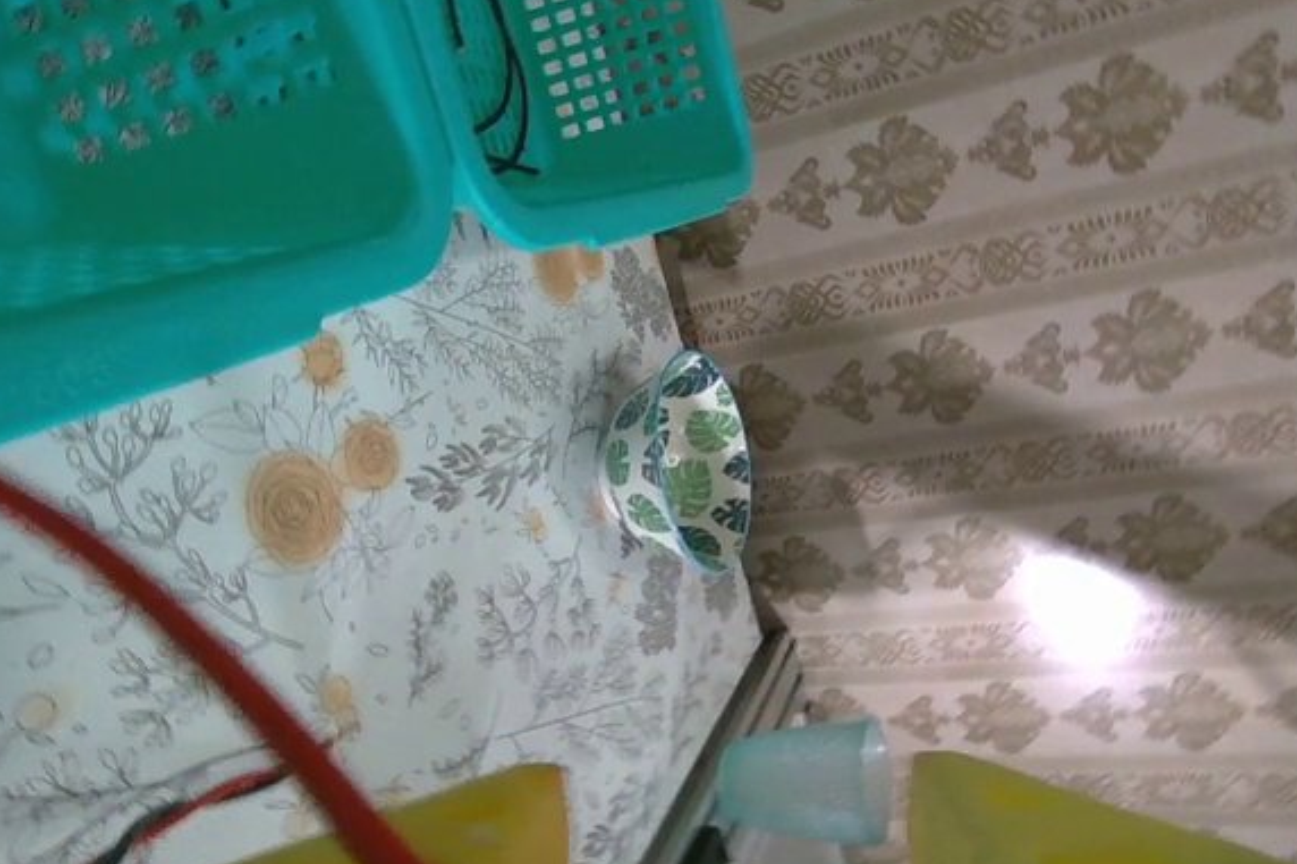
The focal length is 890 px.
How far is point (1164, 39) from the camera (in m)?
0.506
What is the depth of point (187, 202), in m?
0.224
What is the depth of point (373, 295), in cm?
19.8
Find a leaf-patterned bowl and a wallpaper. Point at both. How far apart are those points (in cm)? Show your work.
Leaf-patterned bowl: pixel (697, 511), depth ≈ 52.7 cm
Wallpaper: pixel (1064, 295), depth ≈ 57.3 cm
Offset across the image ≈ 27.5 cm
Depth offset = 57.3 - 52.7 = 4.6 cm
Distance = sqrt(offset across the image^2 + depth offset^2) = sqrt(27.5^2 + 4.6^2) = 27.9 cm
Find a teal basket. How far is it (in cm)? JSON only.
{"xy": [636, 148], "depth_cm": 45.6}
